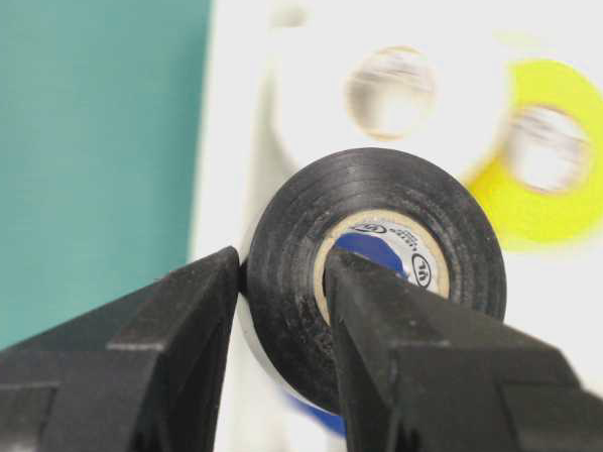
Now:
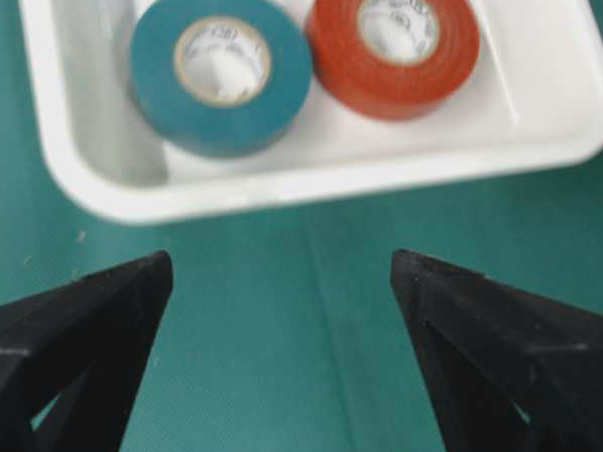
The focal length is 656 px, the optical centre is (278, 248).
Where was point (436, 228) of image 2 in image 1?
out of view
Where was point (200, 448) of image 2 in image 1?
out of view
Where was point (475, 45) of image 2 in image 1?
out of view
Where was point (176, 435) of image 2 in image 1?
out of view
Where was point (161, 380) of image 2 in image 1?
out of view
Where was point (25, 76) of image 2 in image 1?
out of view
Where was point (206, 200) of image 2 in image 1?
out of view
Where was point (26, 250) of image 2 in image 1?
out of view
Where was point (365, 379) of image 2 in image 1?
out of view
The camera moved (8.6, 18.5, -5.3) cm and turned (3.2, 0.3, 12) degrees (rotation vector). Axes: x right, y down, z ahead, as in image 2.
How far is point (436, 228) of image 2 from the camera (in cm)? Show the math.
Same point in image 1: out of view, so can't triangulate
Depth: about 28.3 cm
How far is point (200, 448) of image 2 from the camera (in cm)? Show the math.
Same point in image 1: out of view, so can't triangulate
Depth: about 24.1 cm
